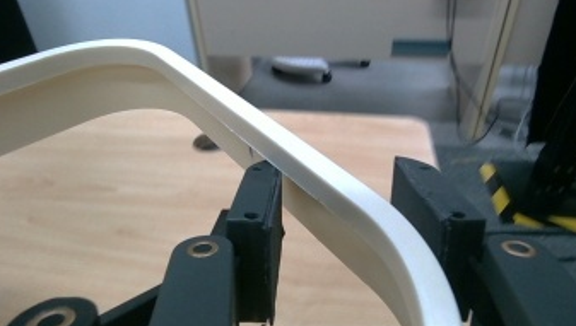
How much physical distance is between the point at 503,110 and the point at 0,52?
7.095 feet

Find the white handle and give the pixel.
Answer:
(346, 207)

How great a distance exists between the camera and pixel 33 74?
124 mm

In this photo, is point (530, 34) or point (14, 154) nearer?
point (14, 154)

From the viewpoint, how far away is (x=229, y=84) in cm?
186.4

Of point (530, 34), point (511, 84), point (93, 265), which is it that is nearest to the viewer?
point (93, 265)

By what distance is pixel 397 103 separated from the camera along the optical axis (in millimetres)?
1800

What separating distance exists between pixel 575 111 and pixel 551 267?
4.059 ft

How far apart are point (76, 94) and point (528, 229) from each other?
4.303ft

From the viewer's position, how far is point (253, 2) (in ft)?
4.619

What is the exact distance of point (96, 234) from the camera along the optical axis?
0.320 meters

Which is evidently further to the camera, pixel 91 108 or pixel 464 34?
pixel 464 34

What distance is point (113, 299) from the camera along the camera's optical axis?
10.45 inches

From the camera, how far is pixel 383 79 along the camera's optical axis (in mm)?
2046

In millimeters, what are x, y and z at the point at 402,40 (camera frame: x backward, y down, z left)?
(-1351, -455, -424)

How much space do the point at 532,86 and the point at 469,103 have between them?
2.367 feet

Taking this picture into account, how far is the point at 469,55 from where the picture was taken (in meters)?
1.321

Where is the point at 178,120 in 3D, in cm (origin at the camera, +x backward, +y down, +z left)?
(-49.0, -5.6, 14.1)
